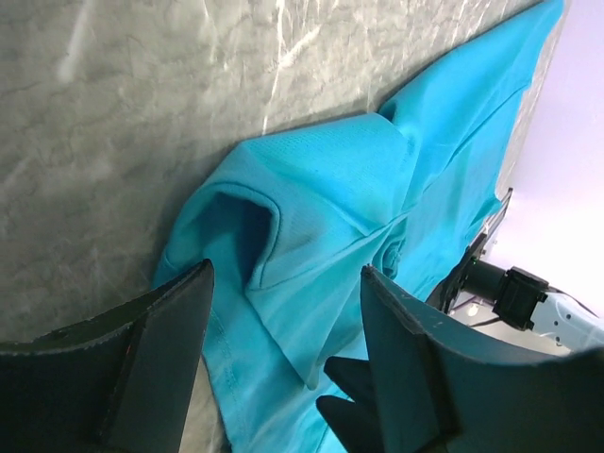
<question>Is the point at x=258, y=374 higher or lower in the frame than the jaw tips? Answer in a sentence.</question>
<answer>In the frame, the point at x=258, y=374 appears lower than the jaw tips.</answer>
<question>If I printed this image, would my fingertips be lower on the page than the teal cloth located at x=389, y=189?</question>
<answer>Yes.</answer>
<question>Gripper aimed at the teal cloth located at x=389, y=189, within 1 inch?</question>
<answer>no</answer>
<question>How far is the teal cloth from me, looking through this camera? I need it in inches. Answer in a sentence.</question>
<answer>I'd say 8.8 inches.</answer>
